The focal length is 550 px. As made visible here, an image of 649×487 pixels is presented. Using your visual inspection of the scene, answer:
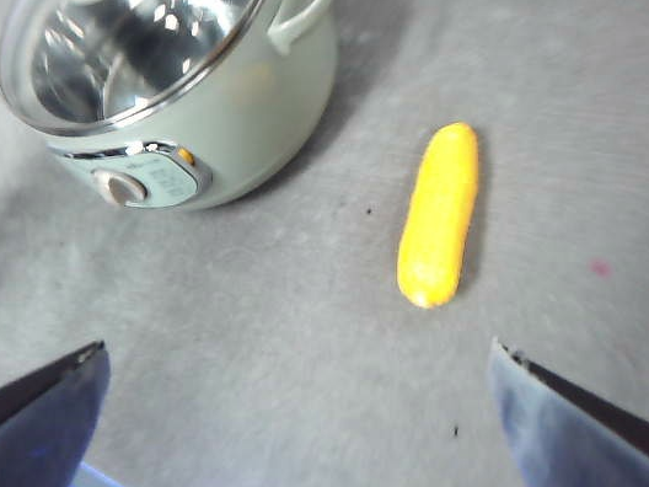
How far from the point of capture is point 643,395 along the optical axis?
0.314 meters

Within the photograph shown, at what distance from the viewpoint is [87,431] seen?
3.99 inches

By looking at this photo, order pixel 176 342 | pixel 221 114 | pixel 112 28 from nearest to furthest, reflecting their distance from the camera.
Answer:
1. pixel 221 114
2. pixel 176 342
3. pixel 112 28

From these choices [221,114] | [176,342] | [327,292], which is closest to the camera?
[221,114]

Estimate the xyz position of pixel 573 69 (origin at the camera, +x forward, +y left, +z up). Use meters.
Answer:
(0.406, -0.178, 0.125)

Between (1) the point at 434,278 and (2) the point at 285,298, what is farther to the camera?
(2) the point at 285,298

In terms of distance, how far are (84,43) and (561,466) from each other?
0.505 meters

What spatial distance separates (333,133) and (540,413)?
1.269 feet

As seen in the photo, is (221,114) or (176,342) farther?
(176,342)

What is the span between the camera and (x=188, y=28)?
505 millimetres

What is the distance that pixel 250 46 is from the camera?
354mm

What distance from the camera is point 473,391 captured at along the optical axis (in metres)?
0.346

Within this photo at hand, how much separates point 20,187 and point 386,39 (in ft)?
1.296

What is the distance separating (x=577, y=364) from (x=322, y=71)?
10.54 inches

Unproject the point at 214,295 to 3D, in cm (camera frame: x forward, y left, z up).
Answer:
(43.8, 8.8, -4.2)

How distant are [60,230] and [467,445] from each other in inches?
16.11

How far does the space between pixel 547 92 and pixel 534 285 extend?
146 mm

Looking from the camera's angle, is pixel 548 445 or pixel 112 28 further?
pixel 112 28

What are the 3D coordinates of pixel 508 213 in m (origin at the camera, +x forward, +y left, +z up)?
(0.383, -0.125, 0.021)

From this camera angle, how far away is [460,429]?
1.116ft

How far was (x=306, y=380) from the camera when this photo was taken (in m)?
0.385

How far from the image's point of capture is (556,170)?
0.382 metres

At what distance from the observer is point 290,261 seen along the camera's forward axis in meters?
0.427
